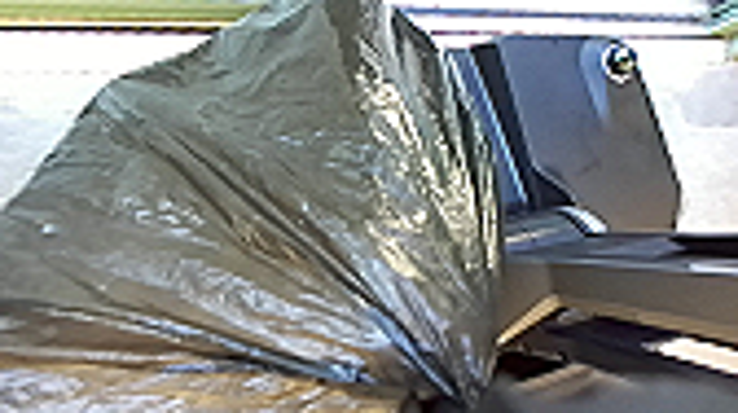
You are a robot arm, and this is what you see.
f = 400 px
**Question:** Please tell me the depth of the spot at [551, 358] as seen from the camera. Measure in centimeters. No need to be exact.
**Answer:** approximately 29 cm

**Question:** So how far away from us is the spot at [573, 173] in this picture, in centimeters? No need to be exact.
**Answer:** approximately 53 cm

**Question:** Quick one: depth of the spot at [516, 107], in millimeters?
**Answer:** approximately 529 mm

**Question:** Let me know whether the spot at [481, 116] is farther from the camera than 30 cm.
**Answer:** yes

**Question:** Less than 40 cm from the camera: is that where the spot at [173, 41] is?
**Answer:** no

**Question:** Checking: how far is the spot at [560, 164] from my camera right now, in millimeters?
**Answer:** approximately 528 mm

